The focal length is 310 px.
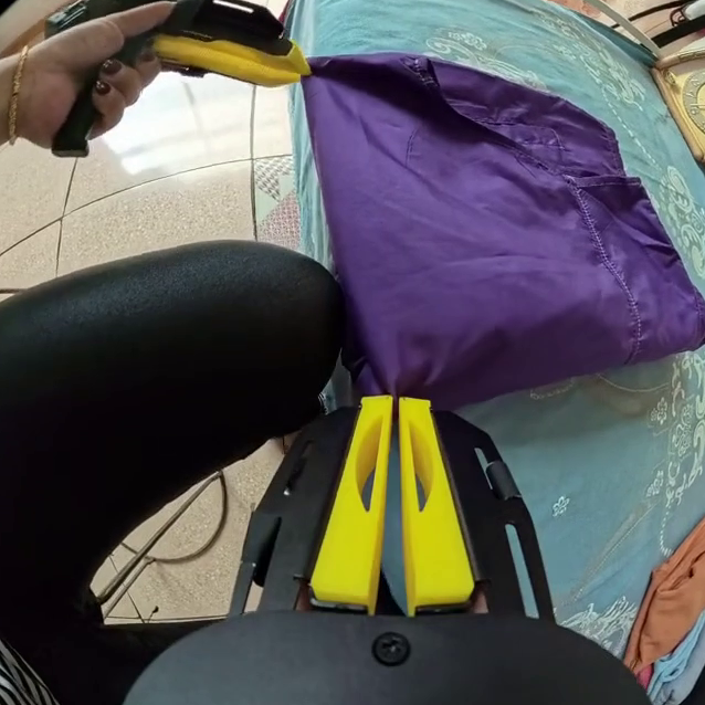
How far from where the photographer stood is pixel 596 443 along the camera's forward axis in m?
0.326

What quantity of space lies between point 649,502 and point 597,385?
26.7 centimetres

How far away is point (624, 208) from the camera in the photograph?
0.316 m

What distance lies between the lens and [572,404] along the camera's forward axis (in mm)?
329

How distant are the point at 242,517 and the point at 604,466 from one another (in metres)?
0.943

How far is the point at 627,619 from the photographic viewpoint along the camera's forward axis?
300 mm

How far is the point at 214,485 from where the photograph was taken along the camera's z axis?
850mm

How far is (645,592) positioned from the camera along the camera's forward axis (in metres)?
0.310

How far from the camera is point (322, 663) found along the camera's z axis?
1.34 inches

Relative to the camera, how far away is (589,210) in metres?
0.300

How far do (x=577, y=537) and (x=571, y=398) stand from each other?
0.208 meters

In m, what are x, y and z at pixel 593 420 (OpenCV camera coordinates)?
(0.325, 0.080, 0.329)

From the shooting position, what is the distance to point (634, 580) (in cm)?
31.0

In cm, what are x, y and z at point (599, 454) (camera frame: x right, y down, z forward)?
(34.1, 12.9, 32.4)

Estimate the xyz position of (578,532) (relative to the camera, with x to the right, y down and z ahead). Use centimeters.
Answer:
(31.8, 24.4, 31.0)

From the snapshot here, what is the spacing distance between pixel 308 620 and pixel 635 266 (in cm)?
49.0

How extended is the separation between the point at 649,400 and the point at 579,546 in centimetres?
25.9

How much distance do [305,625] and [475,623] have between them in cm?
3.1
